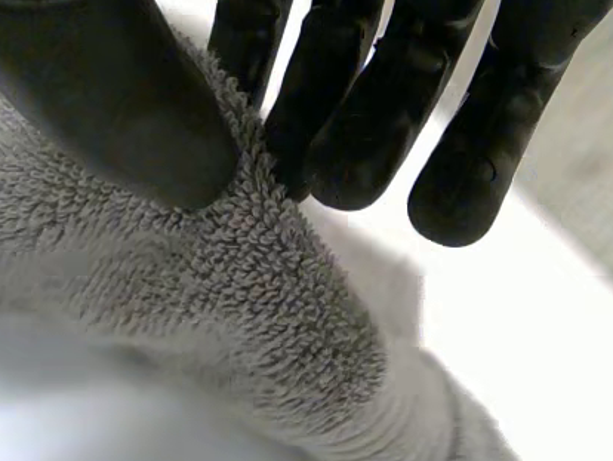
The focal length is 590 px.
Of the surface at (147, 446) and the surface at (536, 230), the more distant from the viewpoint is the surface at (536, 230).
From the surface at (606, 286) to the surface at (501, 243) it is 14.6 centimeters.
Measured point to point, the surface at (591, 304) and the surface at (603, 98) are 20.8 centimeters apart.
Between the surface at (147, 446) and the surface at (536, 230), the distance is 54.7 centimeters.
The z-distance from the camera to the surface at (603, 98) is 60.5 centimeters.
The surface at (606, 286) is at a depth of 63.2 centimeters.
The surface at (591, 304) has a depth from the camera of 60.7 centimeters.
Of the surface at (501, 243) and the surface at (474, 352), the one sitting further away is the surface at (501, 243).
